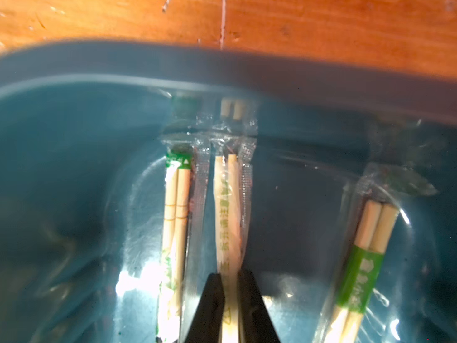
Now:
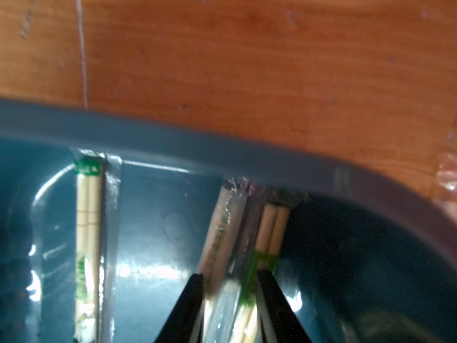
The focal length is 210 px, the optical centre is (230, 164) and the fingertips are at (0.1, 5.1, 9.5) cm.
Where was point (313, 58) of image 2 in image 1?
out of view
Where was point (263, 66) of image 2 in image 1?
[412, 56]
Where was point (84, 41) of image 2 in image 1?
[226, 18]
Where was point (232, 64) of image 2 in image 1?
[379, 53]
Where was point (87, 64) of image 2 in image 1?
[225, 42]
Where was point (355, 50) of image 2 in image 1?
out of view
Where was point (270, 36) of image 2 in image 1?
[425, 24]
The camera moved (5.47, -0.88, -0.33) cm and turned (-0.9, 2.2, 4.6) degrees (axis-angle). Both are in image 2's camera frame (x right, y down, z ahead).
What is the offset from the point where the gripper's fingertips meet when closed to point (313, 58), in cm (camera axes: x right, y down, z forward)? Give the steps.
Match in image 1: out of view, so can't triangulate
Depth ≈ 9.2 cm
Right of the camera ≈ 3.7 cm
Down from the camera ≈ -4.3 cm
Offset = (right, down, depth) − fingertips = (3.7, -4.3, 9.2) − (0.1, 5.1, 9.5) = (3.6, -9.4, -0.3) cm
Would the fingertips close on that exact spot? no
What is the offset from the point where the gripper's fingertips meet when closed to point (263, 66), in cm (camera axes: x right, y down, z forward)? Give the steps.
Match in image 1: (412, 56)
Lens distortion: small
Corrected for the turn = (412, 56) rotated by (0.9, -2.2, -4.6) degrees = (391, 42)
Disparity in x = 391 − 263 = 128 px
Pixels from centre = 391 − 230 = 161 px
Depth = (focal length × move right − pixels from centre × move ahead) / disparity = (210 × 5.47 − 161 × (-0.33)) / 128 = (1148.7 − (-53.13)) / 128 = 1201.83 / 128 = 9.4 cm
Right of the camera ≈ 1.5 cm
Down from the camera ≈ -4.1 cm
Offset = (right, down, depth) − fingertips = (1.5, -4.1, 9.4) − (0.1, 5.1, 9.5) = (1.4, -9.2, -0.1) cm
Would the fingertips close on that exact spot? no
